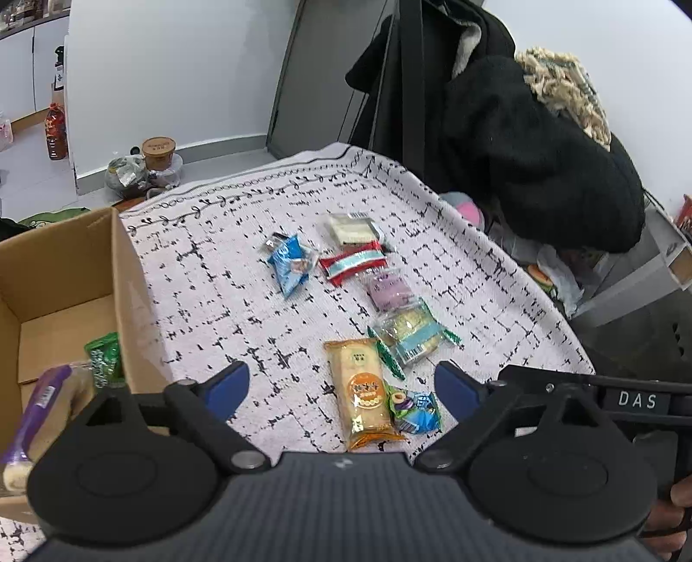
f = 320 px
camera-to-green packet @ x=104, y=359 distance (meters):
0.18
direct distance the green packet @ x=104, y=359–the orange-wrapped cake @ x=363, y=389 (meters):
0.20
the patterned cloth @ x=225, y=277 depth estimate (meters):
0.30
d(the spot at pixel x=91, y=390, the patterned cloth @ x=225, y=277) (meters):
0.17
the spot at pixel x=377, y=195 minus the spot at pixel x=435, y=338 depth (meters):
0.15
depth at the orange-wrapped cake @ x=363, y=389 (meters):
0.24
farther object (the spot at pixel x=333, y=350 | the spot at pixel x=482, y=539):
spot at pixel x=333, y=350
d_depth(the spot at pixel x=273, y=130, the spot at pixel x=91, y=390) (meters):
1.19
